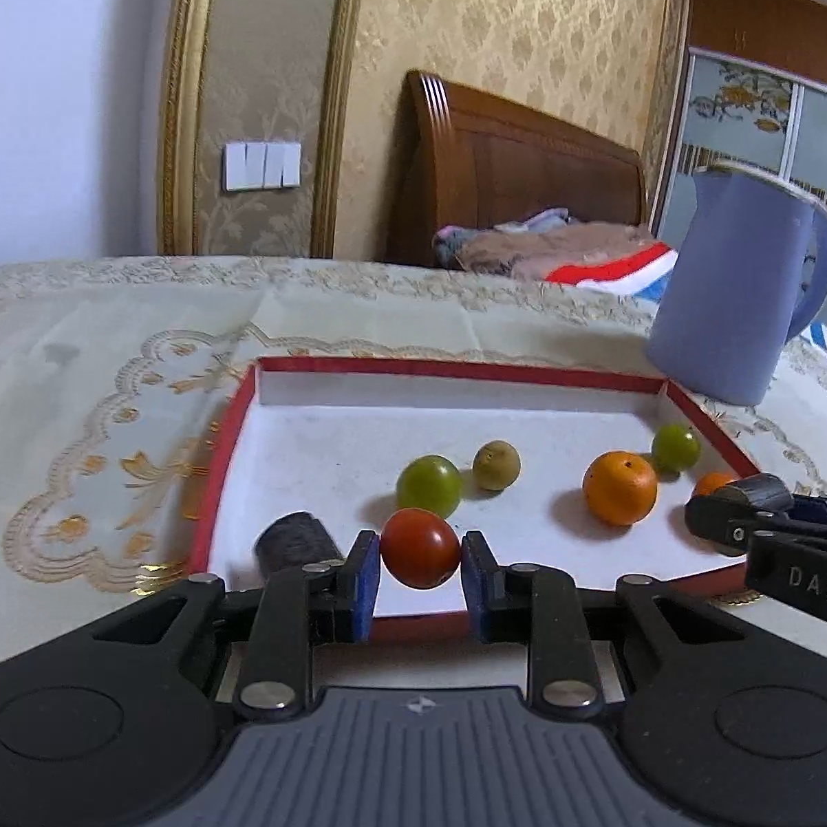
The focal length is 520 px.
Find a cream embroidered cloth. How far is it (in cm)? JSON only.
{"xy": [47, 404], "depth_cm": 29.3}
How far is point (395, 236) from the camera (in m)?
1.265
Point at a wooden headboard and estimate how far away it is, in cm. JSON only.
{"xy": [491, 159], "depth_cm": 131.9}
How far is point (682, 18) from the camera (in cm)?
211.0
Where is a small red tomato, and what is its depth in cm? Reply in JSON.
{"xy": [418, 544], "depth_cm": 14.1}
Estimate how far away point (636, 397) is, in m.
0.382
